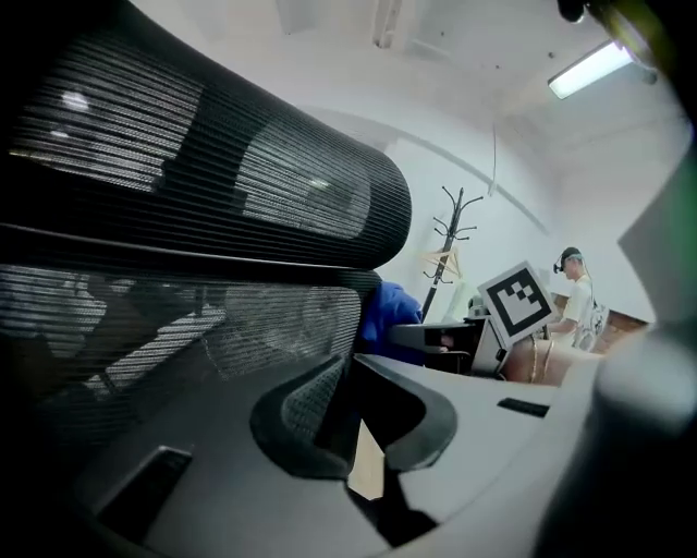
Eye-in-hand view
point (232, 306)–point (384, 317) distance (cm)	17.7
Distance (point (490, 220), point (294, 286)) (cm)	191.7
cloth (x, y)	(384, 317)
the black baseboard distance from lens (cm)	not in view
